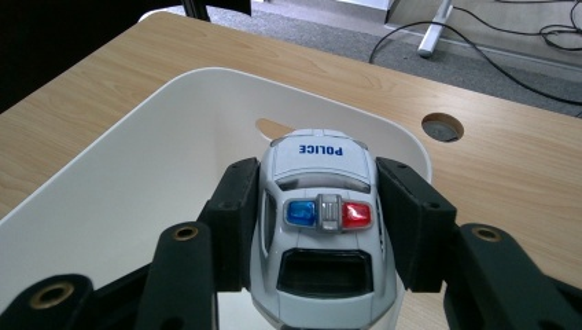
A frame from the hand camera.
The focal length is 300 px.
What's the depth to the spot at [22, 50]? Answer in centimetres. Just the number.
92.2
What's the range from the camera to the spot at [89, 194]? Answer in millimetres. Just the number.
179
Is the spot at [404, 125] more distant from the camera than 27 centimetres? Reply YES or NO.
YES
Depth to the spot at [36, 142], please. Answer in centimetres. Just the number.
37.5
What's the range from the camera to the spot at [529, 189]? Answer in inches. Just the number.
12.3
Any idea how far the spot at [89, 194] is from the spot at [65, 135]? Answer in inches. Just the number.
10.6
